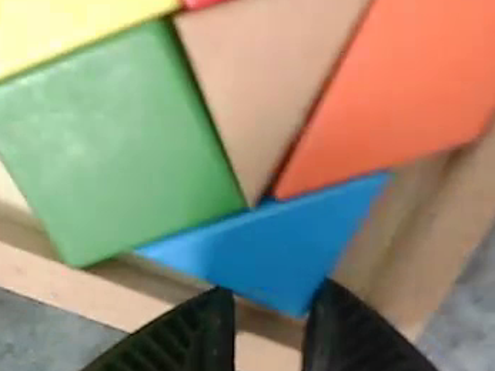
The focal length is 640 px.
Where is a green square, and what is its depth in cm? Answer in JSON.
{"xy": [109, 139], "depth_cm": 11.1}
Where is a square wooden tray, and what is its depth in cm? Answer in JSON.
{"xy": [492, 181], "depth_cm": 11.3}
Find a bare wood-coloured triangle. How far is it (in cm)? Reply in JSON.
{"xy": [271, 67], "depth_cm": 10.5}
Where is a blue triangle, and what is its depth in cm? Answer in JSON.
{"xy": [266, 240], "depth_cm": 12.0}
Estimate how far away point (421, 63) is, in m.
0.103
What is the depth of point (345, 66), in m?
0.103
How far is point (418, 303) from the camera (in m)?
0.125
